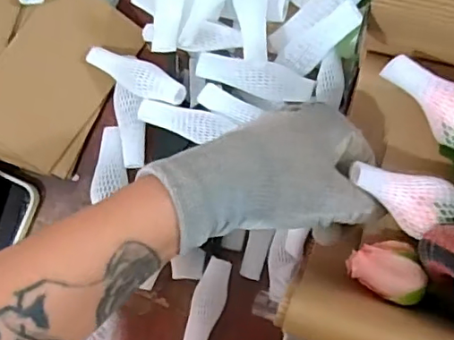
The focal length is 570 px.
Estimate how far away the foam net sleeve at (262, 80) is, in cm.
41.6
